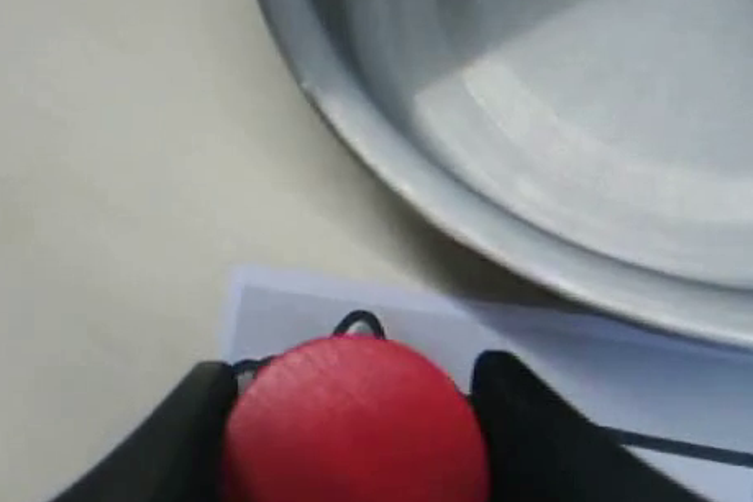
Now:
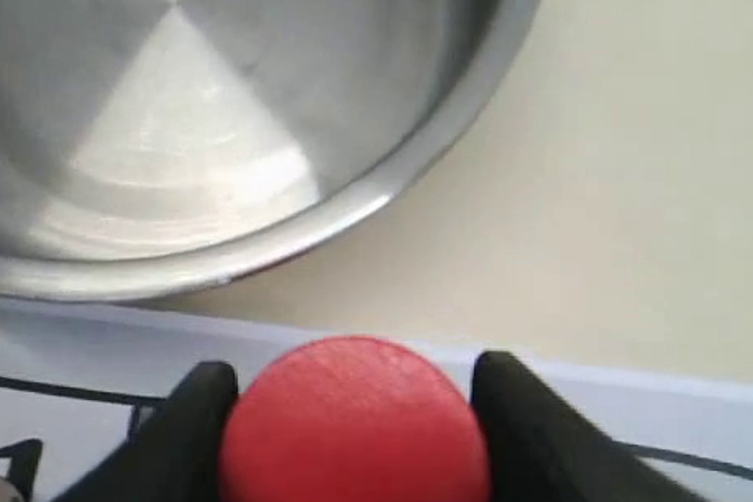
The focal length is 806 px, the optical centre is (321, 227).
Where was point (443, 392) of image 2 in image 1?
moved
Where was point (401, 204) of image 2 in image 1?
out of view
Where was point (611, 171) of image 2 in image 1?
out of view
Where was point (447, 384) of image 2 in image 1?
moved
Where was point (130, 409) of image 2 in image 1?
[748, 471]
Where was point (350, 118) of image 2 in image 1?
out of view
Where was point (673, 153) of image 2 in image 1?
out of view
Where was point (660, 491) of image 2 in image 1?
on the gripper
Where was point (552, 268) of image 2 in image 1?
out of view
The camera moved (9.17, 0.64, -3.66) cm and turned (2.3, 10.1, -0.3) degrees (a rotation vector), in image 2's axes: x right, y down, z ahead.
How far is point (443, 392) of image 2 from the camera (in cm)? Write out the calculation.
In image 1: it moved, so can't triangulate
Estimated depth ≈ 9.9 cm
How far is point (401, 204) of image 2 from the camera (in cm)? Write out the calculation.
In image 1: out of view, so can't triangulate
Estimated depth ≈ 19.9 cm
